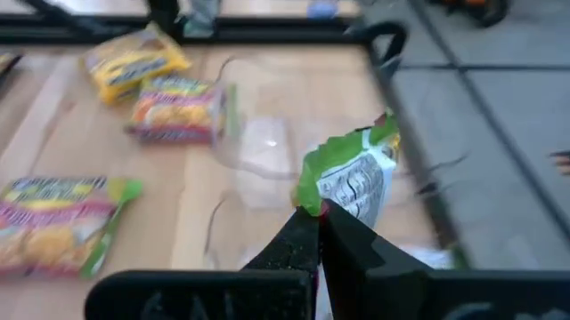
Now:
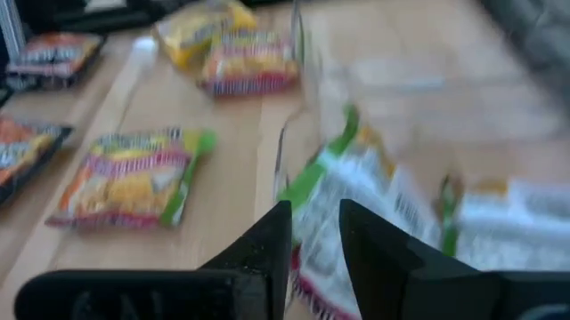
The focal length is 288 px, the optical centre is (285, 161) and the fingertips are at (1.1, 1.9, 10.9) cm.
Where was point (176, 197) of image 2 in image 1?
[98, 249]
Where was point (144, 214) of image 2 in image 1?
[64, 267]
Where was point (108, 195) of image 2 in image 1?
[24, 248]
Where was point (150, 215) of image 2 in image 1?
[70, 268]
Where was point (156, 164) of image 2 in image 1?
[78, 216]
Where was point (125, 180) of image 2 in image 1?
[44, 233]
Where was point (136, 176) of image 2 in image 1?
[57, 229]
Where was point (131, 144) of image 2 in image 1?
[51, 192]
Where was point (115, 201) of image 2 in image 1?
[33, 254]
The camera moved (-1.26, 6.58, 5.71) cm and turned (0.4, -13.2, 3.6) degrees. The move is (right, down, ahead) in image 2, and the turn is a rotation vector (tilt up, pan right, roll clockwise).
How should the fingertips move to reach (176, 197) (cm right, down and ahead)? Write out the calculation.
In image 1: (98, 249)
Lens distortion: small
Corrected for the turn = (98, 249) rotated by (-0.4, 13.2, -3.6) degrees = (186, 250)
Shift in y = 250 - 197 = 53 px
Pixels from centre = 250 - 161 = 89 px
Depth = (focal length * move down - pixels from centre * move ahead) / shift = (288 * 6.58 - 89 * 5.71) / 53 = (1895.04 - 508.19) / 53 = 1386.85 / 53 = 26.2 cm
Right of the camera = (x - centre x) * depth / focal length = (176 - 285) * 26.2 / 288 = -9.9 cm
Down from the camera = (y - centre y) * depth / focal length = (197 - 161) * 26.2 / 288 = 3.3 cm
Offset = (right, down, depth) - fingertips = (-9.9, 3.3, 26.2) - (1.1, 1.9, 10.9) = (-11.0, 1.4, 15.3) cm
Between the fingers? no
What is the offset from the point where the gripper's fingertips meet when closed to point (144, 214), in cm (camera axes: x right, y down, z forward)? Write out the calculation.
In image 1: (64, 267)
Lens distortion: small
Corrected for the turn = (64, 267) rotated by (-0.4, 13.2, -3.6) degrees = (160, 266)
Shift in y = 266 - 214 = 52 px
Pixels from centre = 266 - 161 = 105 px
Depth = (focal length * move down - pixels from centre * move ahead) / shift = (288 * 6.58 - 105 * 5.71) / 52 = (1895.04 - 599.55) / 52 = 1295.49 / 52 = 24.9 cm
Right of the camera = (x - centre x) * depth / focal length = (144 - 285) * 24.9 / 288 = -12.2 cm
Down from the camera = (y - centre y) * depth / focal length = (214 - 161) * 24.9 / 288 = 4.6 cm
Offset = (right, down, depth) - fingertips = (-12.2, 4.6, 24.9) - (1.1, 1.9, 10.9) = (-13.3, 2.7, 14.0) cm
Between the fingers? no
